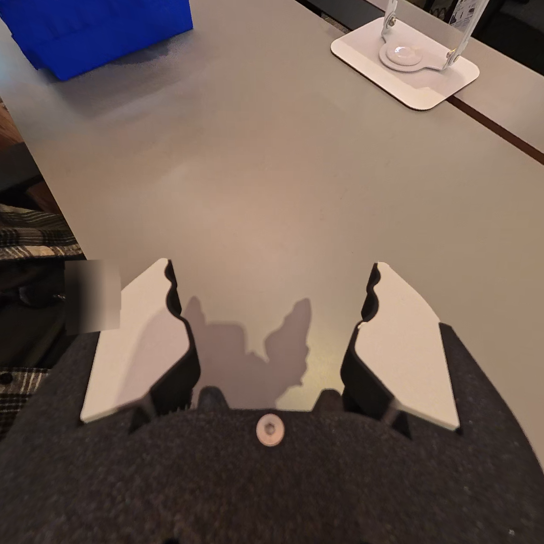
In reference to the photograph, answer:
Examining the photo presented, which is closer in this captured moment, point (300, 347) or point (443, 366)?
point (443, 366)

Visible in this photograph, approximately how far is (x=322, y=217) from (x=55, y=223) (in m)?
0.42

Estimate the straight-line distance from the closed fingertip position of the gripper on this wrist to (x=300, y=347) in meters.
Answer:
0.14

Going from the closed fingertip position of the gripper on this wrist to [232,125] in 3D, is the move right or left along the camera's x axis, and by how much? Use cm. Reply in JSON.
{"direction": "left", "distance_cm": 6.2}

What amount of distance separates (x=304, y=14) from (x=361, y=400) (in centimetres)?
68.2

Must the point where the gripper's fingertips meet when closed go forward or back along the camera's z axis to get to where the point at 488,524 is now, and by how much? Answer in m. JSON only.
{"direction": "back", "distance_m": 0.103}

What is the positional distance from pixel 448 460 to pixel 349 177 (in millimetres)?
334

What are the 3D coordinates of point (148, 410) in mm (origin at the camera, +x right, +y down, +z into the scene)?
(-32, 36, 59)

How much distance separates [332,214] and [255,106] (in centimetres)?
23.3

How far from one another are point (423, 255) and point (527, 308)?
0.396 ft

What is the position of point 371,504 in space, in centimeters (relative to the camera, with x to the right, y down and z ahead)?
(1.7, 4.0, 4.0)

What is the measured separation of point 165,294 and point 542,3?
143.8cm

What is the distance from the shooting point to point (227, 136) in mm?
353

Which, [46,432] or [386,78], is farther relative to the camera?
[386,78]

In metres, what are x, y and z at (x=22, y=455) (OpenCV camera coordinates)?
(-0.052, 0.038, 0.048)

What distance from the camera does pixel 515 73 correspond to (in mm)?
394

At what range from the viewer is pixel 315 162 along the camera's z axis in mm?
333

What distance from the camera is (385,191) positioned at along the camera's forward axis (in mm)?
315

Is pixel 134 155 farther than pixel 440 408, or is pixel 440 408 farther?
pixel 134 155

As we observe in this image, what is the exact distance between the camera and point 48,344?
0.29 metres

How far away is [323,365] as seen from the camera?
0.24m

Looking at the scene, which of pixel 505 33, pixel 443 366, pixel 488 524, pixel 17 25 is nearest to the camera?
pixel 488 524

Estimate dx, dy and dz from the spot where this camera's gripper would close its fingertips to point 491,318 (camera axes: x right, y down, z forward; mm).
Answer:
(245, 61, 111)

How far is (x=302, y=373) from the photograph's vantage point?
239 mm

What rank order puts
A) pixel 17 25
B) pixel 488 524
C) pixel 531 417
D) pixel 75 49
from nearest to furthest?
pixel 488 524, pixel 531 417, pixel 17 25, pixel 75 49

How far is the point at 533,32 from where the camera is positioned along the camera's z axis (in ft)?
2.58

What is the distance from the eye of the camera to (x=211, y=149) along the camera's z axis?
0.34m
